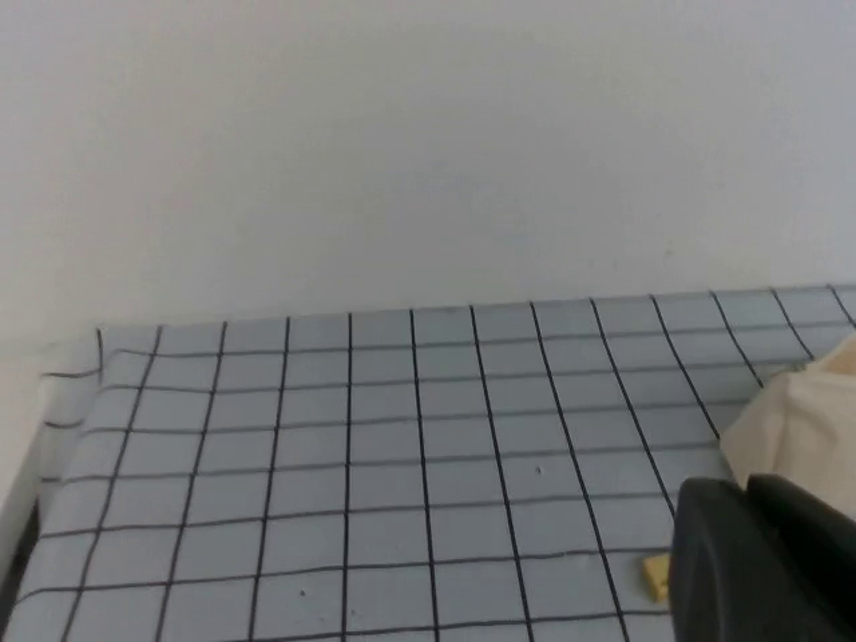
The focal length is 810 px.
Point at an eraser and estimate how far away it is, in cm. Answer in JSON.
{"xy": [654, 574], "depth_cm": 44.5}
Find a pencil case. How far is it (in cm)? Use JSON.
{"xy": [803, 407], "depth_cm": 43.8}
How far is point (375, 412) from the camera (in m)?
0.57
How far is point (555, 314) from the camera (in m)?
0.66
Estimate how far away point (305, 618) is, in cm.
43.7
